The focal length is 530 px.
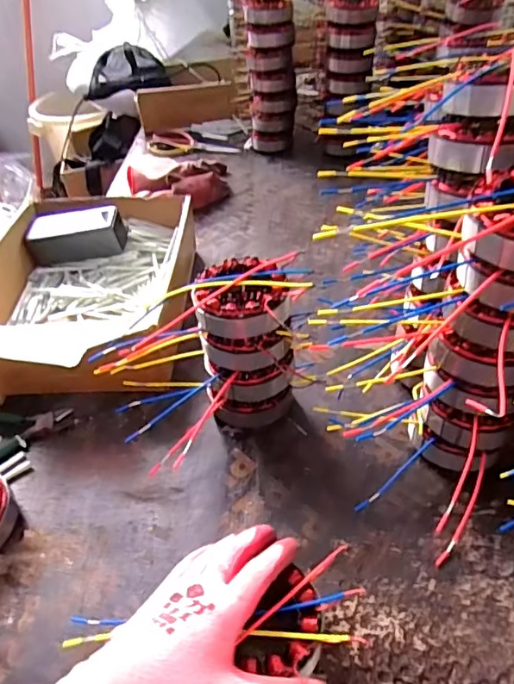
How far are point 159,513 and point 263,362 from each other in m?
0.165

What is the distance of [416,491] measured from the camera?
47.0cm

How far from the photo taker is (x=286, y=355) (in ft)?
1.647

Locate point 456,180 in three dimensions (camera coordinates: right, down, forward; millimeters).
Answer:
(162, -131, 426)

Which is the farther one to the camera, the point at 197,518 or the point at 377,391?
the point at 377,391

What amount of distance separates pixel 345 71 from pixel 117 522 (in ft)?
2.707

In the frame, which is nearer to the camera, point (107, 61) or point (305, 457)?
point (305, 457)

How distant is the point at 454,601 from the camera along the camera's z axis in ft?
1.300

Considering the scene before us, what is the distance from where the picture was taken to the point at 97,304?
69.5 cm

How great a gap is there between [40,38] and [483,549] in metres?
1.969

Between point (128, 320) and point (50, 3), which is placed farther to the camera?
point (50, 3)

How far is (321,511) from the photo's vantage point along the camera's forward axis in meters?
0.463

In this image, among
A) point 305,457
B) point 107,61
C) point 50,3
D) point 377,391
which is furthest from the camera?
point 50,3

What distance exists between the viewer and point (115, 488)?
0.495 metres

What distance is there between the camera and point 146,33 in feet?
4.330

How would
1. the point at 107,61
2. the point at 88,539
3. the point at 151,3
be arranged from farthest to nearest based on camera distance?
1. the point at 151,3
2. the point at 107,61
3. the point at 88,539

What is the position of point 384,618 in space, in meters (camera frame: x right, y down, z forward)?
(0.094, 0.206, 0.391)

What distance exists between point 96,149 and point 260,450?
1009mm

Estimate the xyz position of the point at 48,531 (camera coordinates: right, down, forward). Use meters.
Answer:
(-0.183, 0.167, 0.463)

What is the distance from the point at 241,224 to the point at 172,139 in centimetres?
36.2

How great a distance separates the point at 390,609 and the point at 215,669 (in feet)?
0.518

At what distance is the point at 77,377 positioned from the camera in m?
0.556

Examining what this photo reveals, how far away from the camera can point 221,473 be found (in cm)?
50.2
